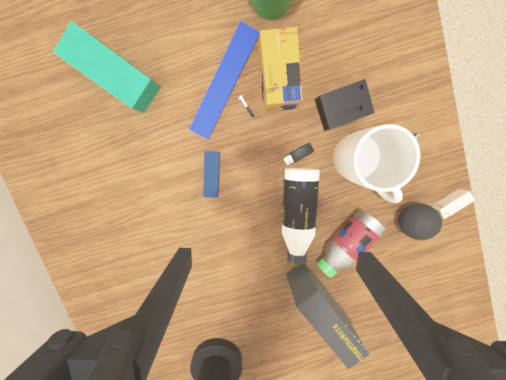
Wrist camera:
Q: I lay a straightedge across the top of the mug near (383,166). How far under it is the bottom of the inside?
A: 82 mm
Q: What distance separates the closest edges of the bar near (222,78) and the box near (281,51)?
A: 8 mm
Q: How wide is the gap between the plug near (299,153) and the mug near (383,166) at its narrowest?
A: 32 mm
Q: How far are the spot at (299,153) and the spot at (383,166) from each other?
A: 128 mm
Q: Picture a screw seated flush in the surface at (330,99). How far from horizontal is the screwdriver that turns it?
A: 90 deg
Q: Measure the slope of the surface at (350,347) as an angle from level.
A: 0 deg
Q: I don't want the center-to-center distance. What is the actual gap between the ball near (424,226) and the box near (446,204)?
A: 10 mm
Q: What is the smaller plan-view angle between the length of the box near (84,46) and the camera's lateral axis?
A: 36 deg
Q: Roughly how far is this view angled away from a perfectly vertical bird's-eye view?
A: 9 deg
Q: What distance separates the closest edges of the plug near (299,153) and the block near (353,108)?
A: 29 mm
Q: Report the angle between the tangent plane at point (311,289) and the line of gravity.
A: 0 deg
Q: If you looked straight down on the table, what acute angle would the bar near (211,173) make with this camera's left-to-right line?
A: 87 deg
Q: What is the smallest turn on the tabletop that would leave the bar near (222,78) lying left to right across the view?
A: 62 deg
